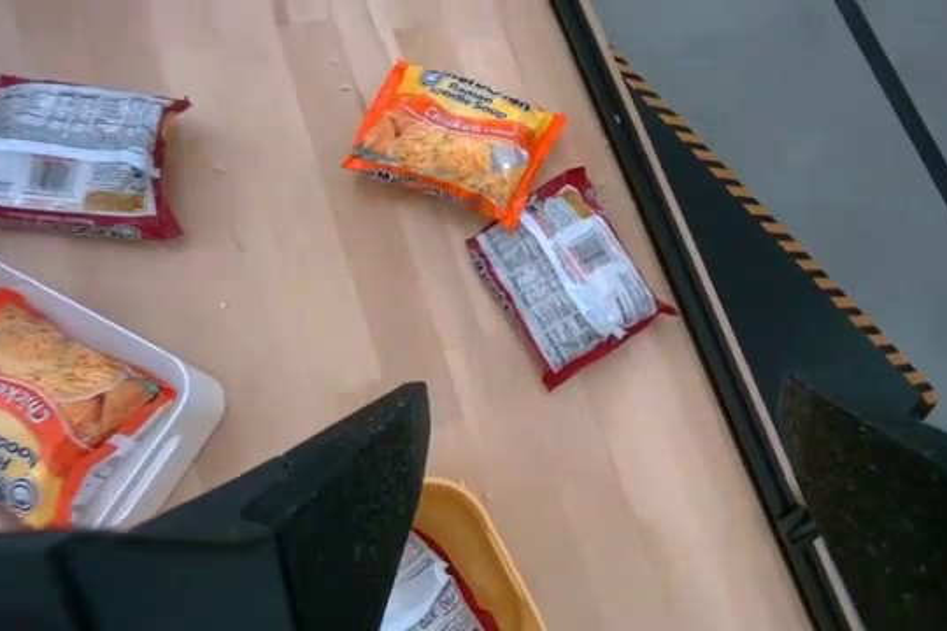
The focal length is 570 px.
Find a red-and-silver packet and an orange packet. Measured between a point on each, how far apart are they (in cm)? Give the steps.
Red-and-silver packet: at (567, 283), depth ≈ 42.5 cm
Orange packet: at (453, 141), depth ≈ 43.3 cm
Offset across the image ≈ 13.8 cm
Depth offset = 43.3 − 42.5 = 0.8 cm
Total distance = √(offset across the image² + depth offset²) = √(13.8² + 0.8²) = 13.8 cm
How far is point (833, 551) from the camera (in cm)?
8.9
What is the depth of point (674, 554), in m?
0.428
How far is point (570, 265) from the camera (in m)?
0.430
